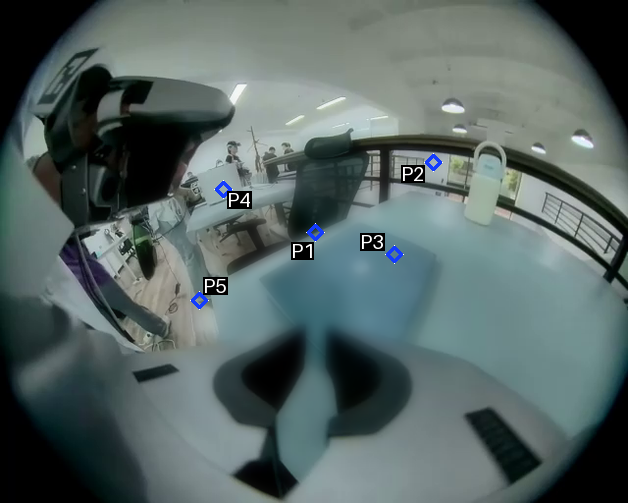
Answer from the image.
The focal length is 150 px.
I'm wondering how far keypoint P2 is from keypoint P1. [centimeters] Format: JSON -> {"result_cm": 652.6}
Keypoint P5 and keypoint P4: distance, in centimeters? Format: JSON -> {"result_cm": 102.3}
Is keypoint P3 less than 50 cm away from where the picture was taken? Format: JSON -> {"result": true}
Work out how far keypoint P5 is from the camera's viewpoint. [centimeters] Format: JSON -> {"result_cm": 113.9}
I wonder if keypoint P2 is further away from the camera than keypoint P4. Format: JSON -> {"result": true}
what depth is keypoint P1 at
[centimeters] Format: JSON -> {"result_cm": 86.0}
